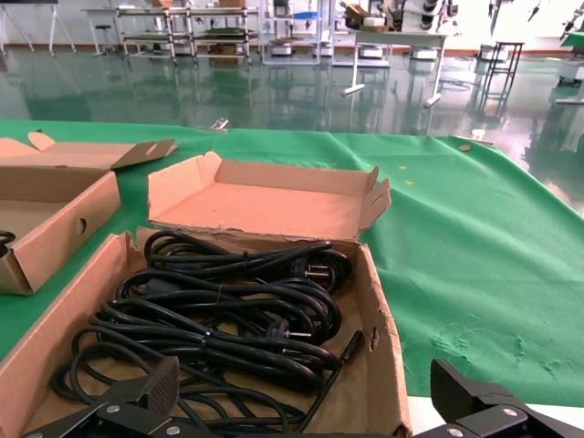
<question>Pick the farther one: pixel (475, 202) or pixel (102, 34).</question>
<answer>Pixel (102, 34)</answer>
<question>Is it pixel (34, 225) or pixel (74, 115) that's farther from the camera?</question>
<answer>Pixel (74, 115)</answer>
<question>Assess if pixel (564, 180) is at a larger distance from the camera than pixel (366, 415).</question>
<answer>Yep</answer>
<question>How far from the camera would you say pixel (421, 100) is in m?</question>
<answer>3.31 meters</answer>
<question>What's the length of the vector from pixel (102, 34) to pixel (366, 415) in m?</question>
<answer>5.42 meters</answer>
